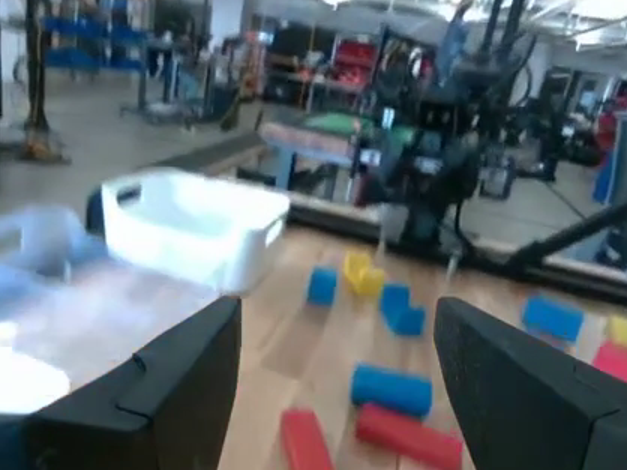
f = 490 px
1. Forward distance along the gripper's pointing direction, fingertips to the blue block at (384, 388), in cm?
About 22.5 cm along the axis.
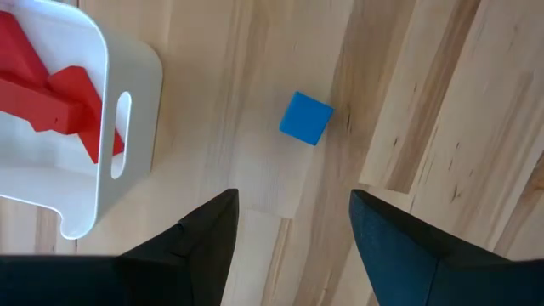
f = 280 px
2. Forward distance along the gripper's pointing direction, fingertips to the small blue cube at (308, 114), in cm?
About 9.8 cm along the axis.
